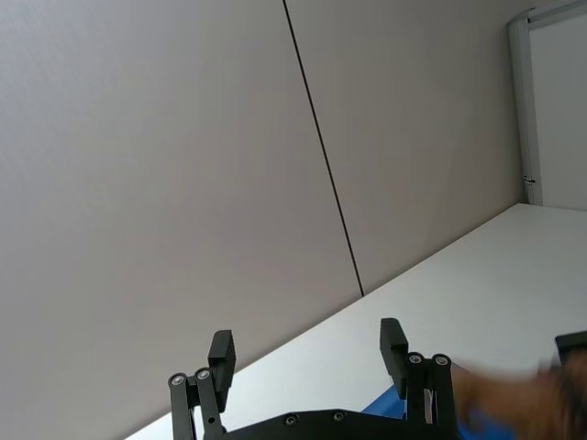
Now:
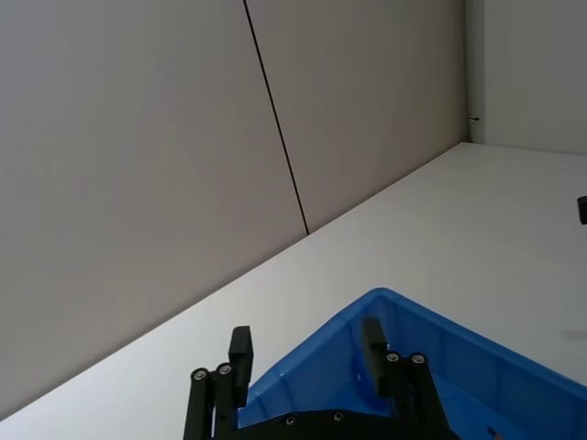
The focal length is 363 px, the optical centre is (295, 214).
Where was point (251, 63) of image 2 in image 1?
[312, 140]
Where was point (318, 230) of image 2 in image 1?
[373, 291]
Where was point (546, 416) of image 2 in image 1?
out of view
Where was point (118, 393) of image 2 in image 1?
out of view
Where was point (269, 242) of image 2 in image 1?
[324, 301]
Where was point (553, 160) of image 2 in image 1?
out of view
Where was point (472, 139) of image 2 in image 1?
[529, 200]
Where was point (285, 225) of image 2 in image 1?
[340, 286]
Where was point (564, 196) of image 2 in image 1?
out of view
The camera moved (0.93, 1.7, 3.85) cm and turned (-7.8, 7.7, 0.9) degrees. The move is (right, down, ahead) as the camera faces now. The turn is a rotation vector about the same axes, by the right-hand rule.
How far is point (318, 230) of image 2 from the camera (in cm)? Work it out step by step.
In image 1: (373, 291)
Lens distortion: small
With the camera's turn undone = (373, 291) rotated by (7.8, -7.7, -0.9) degrees = (323, 239)
Parallax in y = 239 − 230 = 9 px, too small to triangulate
Estimated depth ≈ 58.0 cm
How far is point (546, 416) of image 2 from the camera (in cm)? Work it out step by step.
In image 1: out of view, so can't triangulate
Estimated depth ≈ 23.7 cm
